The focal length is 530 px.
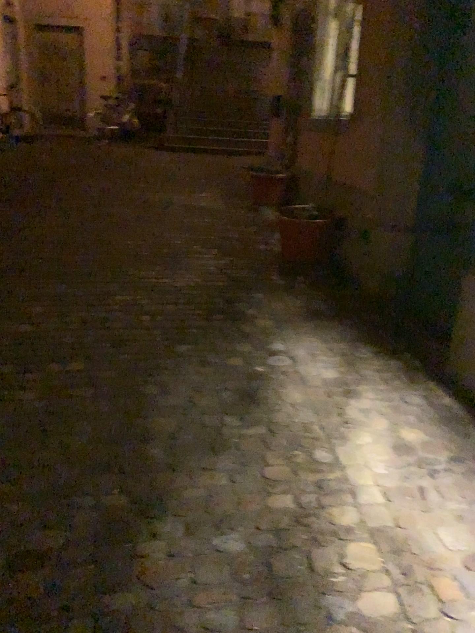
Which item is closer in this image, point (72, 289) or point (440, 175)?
point (440, 175)

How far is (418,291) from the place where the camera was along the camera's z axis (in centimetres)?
322

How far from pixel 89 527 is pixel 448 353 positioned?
2022mm

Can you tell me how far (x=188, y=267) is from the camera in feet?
13.4

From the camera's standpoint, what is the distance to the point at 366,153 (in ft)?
12.3

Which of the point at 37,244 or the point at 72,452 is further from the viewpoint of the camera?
the point at 37,244

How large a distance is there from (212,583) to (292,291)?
2.38 m

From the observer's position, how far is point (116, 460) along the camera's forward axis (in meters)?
2.00

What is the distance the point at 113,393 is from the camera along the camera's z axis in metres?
2.42

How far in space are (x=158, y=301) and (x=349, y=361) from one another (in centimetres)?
133

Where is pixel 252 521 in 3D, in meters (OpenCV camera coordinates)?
(0.05, 0.70, 1.73)

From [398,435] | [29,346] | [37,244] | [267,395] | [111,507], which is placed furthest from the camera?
[37,244]

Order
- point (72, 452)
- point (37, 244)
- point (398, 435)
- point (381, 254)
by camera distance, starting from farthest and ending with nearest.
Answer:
1. point (37, 244)
2. point (381, 254)
3. point (398, 435)
4. point (72, 452)

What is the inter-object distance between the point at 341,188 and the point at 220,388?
2381 millimetres

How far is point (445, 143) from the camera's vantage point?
9.77 ft

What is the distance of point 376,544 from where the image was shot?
5.41 feet

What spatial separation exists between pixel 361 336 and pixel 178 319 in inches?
43.0

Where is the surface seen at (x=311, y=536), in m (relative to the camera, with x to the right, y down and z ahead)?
(0.24, 0.72, 1.67)

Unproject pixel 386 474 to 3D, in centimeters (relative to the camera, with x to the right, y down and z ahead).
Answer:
(55, 61, 194)

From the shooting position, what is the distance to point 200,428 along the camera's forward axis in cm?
220

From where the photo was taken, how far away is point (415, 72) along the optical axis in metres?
3.24

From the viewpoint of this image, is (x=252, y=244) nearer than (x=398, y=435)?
No

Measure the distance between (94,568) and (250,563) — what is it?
1.52 feet
